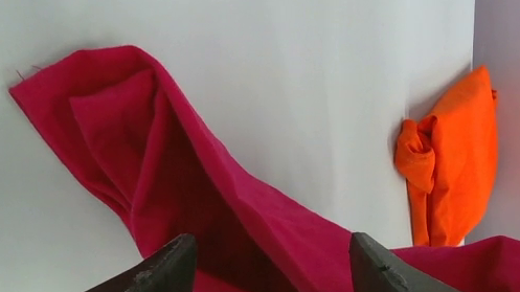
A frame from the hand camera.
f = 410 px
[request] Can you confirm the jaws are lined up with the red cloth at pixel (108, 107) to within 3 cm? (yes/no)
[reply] no
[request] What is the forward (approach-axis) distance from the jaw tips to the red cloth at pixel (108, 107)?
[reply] roughly 7.3 cm
